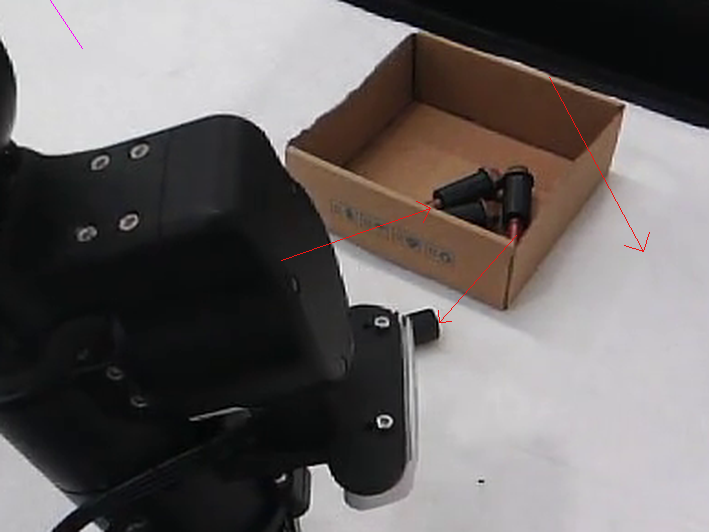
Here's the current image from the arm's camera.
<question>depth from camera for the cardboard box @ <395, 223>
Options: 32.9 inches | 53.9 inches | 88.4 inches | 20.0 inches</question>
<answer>20.0 inches</answer>
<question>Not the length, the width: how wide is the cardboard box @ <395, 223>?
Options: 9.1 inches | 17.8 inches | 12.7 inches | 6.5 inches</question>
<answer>6.5 inches</answer>
